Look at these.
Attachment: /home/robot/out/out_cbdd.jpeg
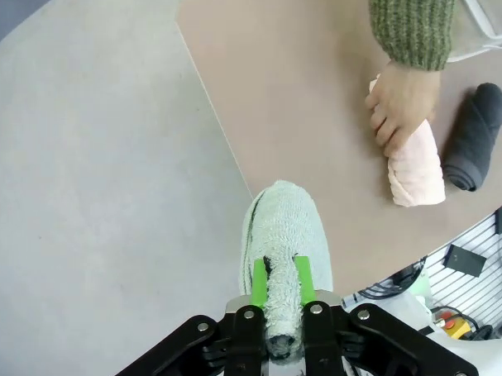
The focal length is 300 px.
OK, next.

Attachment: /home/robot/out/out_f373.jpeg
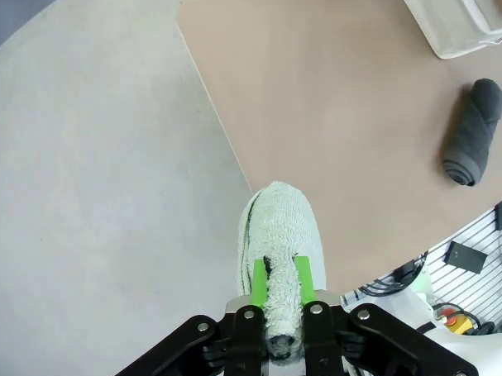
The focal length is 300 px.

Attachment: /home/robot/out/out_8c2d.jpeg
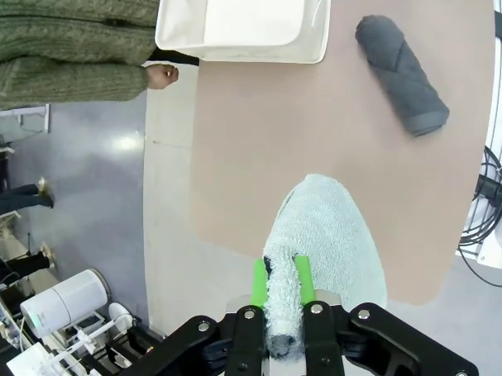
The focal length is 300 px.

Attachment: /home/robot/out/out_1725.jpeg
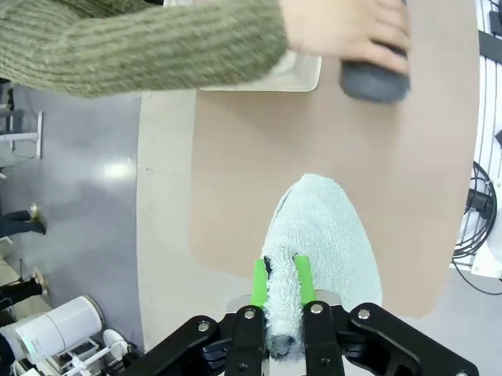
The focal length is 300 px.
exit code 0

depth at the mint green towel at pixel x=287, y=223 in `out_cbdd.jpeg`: 0.18 metres
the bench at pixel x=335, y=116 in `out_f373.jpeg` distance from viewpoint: 0.47 metres
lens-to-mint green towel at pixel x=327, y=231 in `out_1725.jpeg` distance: 0.18 metres
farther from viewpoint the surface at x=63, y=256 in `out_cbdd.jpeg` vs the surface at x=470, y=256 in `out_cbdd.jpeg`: the surface at x=63, y=256 in `out_cbdd.jpeg`
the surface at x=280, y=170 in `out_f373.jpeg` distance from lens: 0.48 metres
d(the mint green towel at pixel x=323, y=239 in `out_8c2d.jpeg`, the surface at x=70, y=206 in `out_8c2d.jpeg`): 3.07 metres
